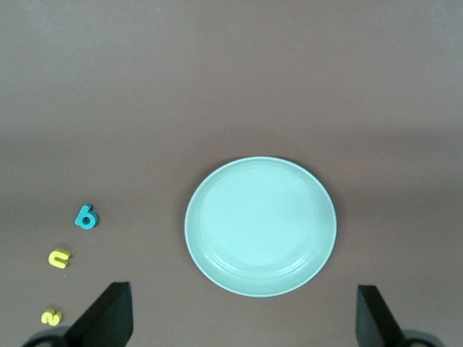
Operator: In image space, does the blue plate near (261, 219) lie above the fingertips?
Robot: yes
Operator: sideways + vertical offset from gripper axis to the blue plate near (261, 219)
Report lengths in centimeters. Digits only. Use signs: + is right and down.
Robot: -0.2, 6.9
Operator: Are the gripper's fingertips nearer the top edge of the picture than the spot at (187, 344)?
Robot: yes
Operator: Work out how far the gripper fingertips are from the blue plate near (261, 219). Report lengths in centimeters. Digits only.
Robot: 35.4
